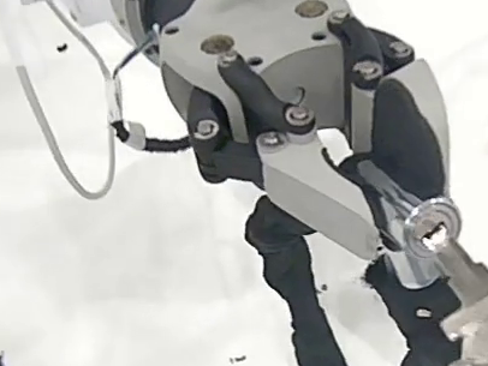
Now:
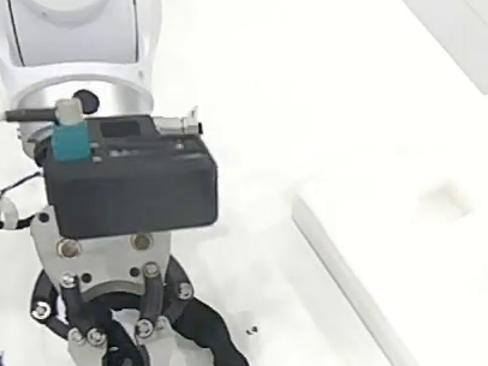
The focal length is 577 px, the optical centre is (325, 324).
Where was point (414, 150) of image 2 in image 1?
[485, 67]
